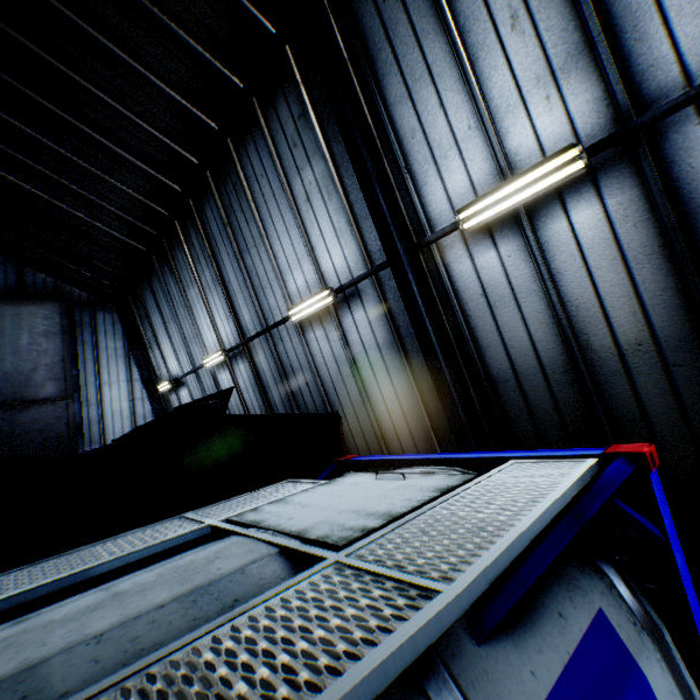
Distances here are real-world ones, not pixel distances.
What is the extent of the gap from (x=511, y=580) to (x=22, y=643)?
1.98 meters

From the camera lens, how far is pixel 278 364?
10.5 m

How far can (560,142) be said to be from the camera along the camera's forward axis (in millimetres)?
4829

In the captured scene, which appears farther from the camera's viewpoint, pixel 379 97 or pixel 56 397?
pixel 56 397

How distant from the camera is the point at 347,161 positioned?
7.15 m

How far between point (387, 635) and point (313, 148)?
829 centimetres

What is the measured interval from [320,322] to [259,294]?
8.12 ft

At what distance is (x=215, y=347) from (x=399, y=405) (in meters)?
7.86

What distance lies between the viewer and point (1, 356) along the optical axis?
14.6 metres

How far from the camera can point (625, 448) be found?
240cm

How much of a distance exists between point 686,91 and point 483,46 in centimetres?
257

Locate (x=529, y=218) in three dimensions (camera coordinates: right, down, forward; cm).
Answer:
(253, -187, 532)

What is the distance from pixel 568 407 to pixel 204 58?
976cm

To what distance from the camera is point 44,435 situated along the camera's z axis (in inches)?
590

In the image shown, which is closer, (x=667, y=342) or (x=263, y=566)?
(x=263, y=566)

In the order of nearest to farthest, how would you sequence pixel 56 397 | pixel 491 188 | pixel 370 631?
pixel 370 631, pixel 491 188, pixel 56 397

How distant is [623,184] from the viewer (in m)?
4.53

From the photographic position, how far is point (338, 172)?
24.1ft

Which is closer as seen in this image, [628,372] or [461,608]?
[461,608]

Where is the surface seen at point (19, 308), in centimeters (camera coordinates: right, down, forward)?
(-1391, -175, 1532)

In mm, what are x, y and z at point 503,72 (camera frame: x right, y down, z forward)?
(2075, -3765, 5031)

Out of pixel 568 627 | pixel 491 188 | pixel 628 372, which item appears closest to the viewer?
pixel 568 627

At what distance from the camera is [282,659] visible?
3.39 ft
